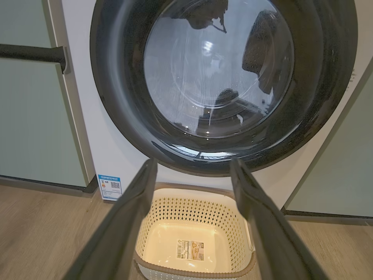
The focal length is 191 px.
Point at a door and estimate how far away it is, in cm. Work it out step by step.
Position in the image: (218, 78)
Opposite edges: (97, 88), (345, 88)
Size in the image = 345 - 97 = 248 px
True size ≈ 47.4 cm
Distance = focal length × true size / size in the image = 191 × 47.4 / 248 = 36.5 cm
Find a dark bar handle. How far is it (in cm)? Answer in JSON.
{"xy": [4, 53], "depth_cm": 37.7}
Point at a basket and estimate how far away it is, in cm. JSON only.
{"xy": [187, 210], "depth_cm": 60.6}
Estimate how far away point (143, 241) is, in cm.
52.8
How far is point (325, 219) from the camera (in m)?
0.685
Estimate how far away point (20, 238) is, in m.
0.547
